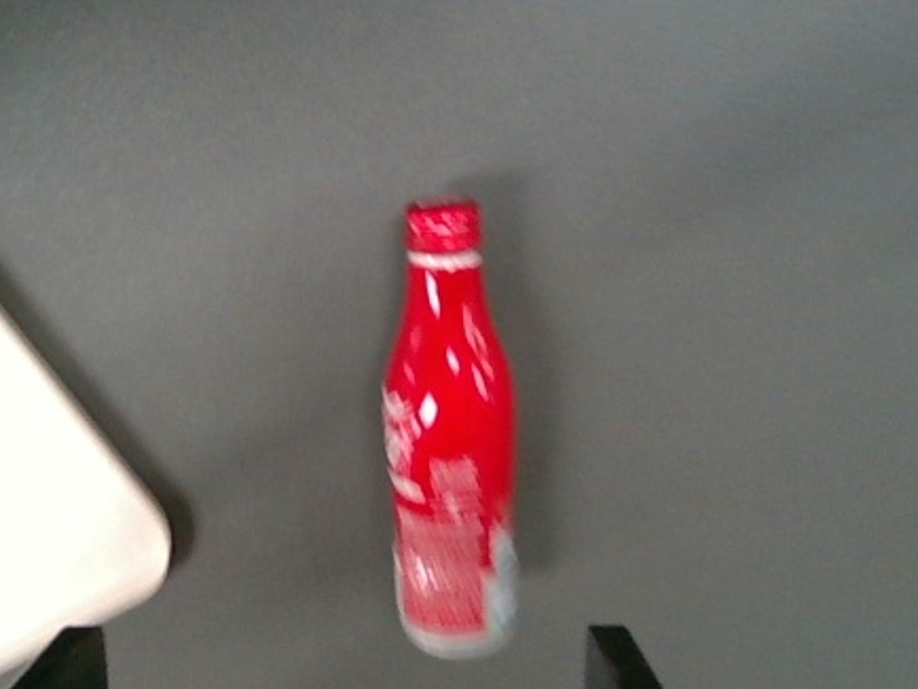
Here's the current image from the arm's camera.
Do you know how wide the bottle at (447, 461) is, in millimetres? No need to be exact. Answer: 50
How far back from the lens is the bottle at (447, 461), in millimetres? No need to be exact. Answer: 300
